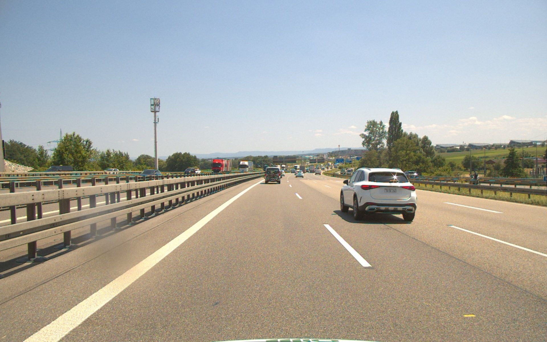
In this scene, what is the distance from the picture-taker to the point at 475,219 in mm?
15233

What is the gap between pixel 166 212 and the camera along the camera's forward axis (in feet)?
54.5

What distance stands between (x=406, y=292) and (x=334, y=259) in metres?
2.28

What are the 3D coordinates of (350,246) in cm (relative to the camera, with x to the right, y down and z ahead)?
(150, 154, 943)

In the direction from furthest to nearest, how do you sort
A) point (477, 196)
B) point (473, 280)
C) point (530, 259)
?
1. point (477, 196)
2. point (530, 259)
3. point (473, 280)

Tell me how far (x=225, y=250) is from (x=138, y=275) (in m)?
2.40

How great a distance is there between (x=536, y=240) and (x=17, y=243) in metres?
10.5

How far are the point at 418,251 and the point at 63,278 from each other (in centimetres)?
629

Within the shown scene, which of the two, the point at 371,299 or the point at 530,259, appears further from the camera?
the point at 530,259

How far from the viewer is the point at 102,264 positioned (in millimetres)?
7606

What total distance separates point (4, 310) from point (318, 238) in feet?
22.2

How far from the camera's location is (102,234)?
434 inches

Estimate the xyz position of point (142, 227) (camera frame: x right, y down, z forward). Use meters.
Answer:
(-3.68, 1.53, 12.46)

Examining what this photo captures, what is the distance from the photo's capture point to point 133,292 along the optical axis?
5815 mm

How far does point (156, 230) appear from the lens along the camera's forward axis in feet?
39.1

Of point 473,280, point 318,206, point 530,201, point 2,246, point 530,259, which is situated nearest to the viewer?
point 2,246

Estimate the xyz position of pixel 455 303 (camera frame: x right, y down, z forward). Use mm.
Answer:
(2130, 1540, 5509)

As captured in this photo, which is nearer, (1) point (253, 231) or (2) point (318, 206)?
(1) point (253, 231)

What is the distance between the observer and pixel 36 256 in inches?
304

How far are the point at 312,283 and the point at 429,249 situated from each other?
3884 mm

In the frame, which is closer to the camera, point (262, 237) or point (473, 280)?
point (473, 280)

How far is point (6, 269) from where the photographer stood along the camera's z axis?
711 cm

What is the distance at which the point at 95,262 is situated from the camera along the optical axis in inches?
303
